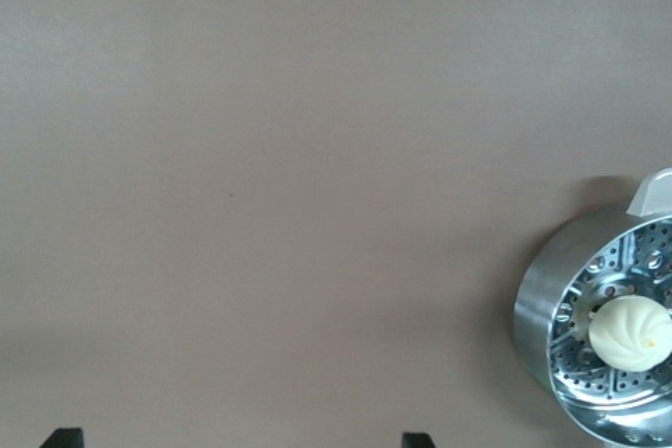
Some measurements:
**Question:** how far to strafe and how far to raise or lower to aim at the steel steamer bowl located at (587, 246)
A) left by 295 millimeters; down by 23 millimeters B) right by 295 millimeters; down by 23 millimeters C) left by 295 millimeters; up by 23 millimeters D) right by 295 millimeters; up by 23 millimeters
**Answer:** D

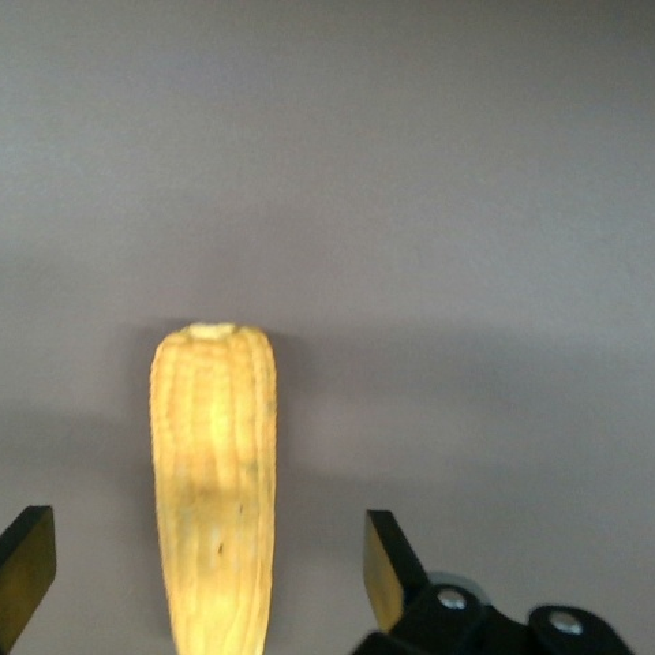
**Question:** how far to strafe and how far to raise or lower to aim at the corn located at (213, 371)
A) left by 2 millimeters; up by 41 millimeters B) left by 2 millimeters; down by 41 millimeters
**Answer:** A

